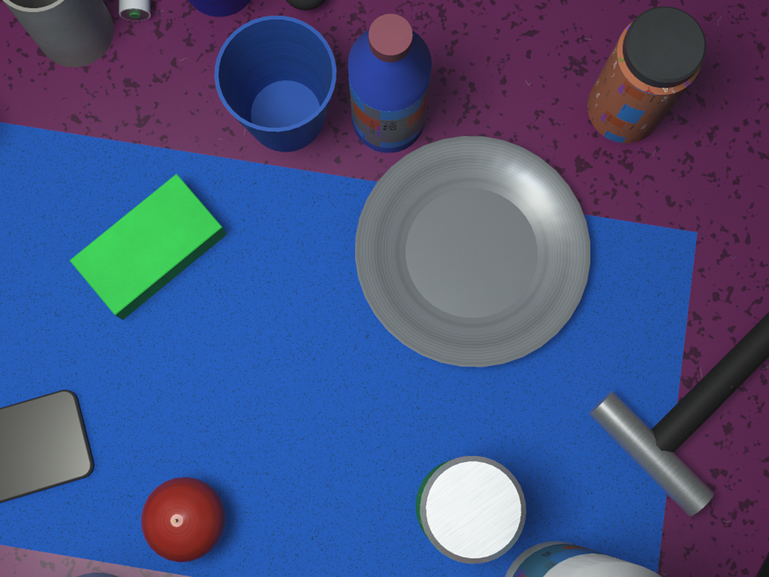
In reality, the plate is 18.9 cm wide.
